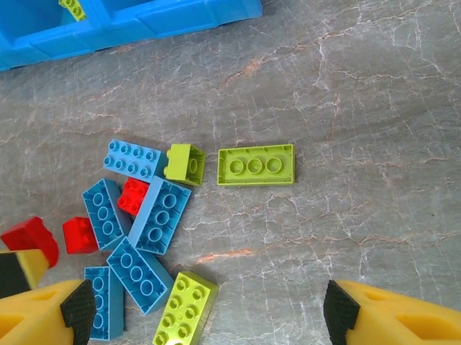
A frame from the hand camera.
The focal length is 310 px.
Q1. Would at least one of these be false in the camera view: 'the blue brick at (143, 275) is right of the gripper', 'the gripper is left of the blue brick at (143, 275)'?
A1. yes

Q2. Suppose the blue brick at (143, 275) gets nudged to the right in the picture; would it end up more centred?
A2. yes

